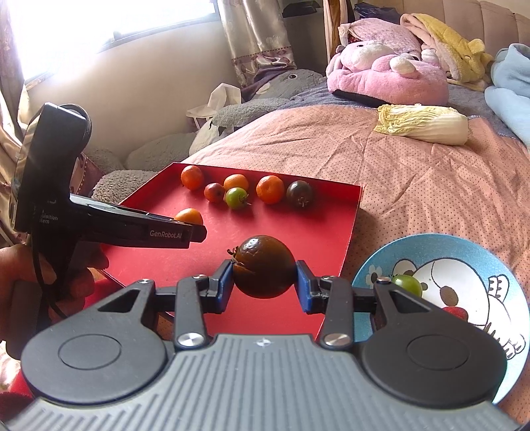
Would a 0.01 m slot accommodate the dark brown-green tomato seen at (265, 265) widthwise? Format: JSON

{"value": false}

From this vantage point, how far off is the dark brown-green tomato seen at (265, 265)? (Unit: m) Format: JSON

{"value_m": 0.124}

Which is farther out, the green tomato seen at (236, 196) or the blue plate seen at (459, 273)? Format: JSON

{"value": "green tomato"}

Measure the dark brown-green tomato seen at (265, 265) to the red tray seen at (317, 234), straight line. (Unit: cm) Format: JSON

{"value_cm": 17.8}

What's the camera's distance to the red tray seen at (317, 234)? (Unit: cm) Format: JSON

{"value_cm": 29.1}

